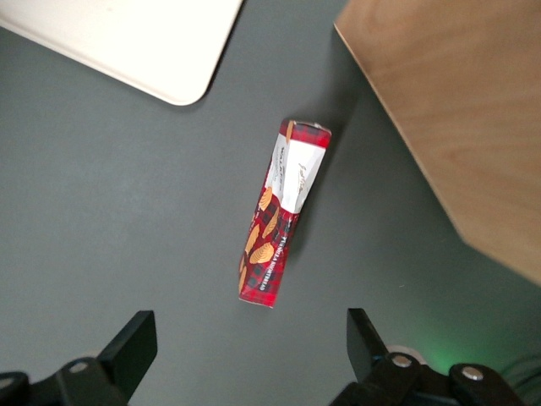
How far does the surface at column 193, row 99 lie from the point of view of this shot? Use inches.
15.9 inches.
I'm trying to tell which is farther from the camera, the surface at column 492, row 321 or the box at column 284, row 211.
The surface at column 492, row 321.
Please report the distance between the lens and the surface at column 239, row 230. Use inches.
18.2 inches.
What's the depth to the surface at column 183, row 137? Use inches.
16.7 inches.
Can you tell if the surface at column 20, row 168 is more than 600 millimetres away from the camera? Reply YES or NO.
NO.
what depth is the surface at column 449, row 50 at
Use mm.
240 millimetres.
